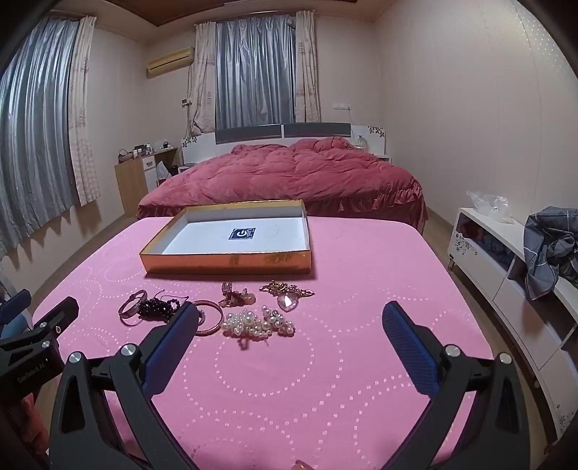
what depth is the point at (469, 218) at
902 mm.

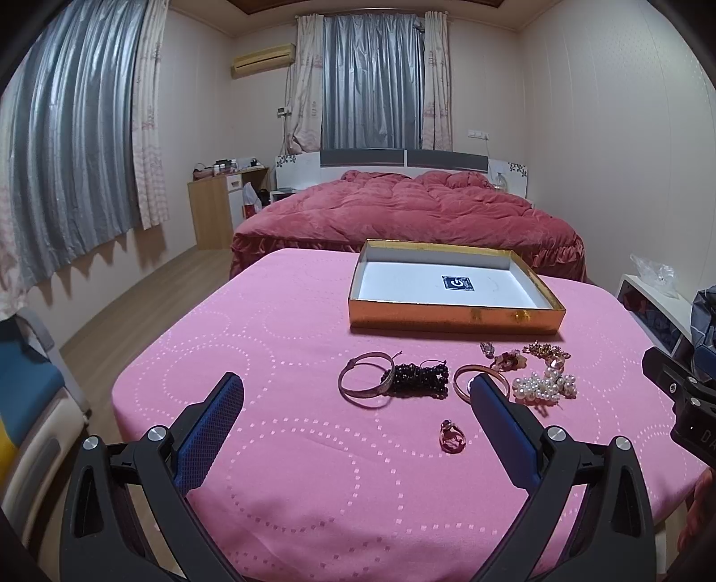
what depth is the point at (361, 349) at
303 mm.

